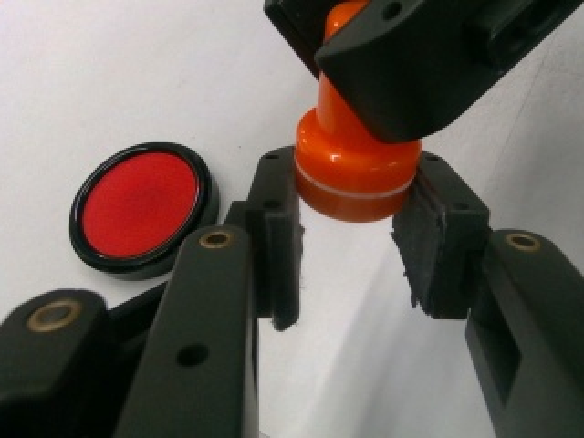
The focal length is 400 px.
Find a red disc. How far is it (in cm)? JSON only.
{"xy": [139, 205], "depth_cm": 18.1}
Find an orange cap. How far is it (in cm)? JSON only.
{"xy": [354, 170], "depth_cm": 7.5}
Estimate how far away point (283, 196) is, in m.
0.08
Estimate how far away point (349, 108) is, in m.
0.07
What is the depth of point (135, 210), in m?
0.18
